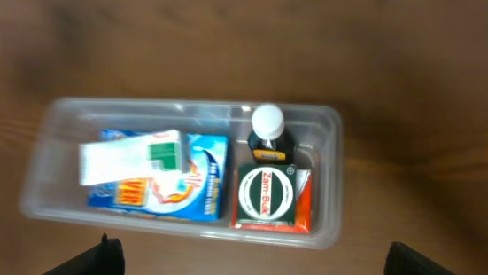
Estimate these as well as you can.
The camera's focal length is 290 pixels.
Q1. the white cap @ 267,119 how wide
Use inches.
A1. 1.2

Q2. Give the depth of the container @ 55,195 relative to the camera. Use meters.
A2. 0.322

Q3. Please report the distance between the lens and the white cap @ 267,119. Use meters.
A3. 0.278

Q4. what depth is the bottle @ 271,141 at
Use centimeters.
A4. 29.7

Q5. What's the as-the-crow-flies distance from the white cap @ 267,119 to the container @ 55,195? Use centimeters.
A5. 25.5

